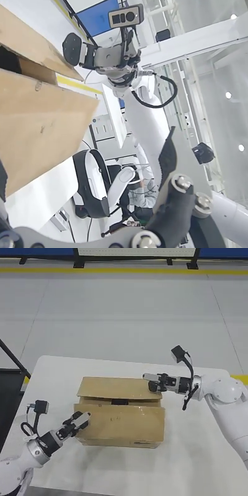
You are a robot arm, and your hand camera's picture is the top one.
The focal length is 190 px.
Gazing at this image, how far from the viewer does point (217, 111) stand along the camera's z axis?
7.07 metres

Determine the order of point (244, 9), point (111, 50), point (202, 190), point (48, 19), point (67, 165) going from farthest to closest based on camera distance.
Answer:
point (244, 9) > point (48, 19) > point (67, 165) > point (111, 50) > point (202, 190)

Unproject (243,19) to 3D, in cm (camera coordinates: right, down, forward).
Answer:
(272.0, -238.0, 479.4)

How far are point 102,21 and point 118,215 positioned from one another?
3.88 m

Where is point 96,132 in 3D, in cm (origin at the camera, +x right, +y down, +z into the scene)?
(-46.6, 15.1, 325.5)

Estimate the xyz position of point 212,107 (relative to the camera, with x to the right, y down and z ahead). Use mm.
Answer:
(2861, -569, 7036)

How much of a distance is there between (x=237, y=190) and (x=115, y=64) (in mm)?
8208

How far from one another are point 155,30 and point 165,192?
6.84 meters

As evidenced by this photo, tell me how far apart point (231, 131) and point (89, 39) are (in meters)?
5.45

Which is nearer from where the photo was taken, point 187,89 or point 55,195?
point 55,195

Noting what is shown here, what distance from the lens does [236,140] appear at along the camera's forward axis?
702.1 centimetres

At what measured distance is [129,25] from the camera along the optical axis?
15.19 inches

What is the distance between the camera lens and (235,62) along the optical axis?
629.0cm

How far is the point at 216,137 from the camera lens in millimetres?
7098

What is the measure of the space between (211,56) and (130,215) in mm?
6320

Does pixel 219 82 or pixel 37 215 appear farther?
pixel 219 82

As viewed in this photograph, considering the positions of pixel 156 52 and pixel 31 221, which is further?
pixel 156 52

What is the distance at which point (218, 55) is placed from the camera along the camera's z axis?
6.77 meters

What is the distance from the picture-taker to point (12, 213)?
0.36 m

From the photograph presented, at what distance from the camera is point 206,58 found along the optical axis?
7.07 m

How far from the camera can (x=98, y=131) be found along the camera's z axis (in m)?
3.24

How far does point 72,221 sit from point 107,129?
1.67 m

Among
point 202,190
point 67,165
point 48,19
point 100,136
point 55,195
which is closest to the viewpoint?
point 202,190
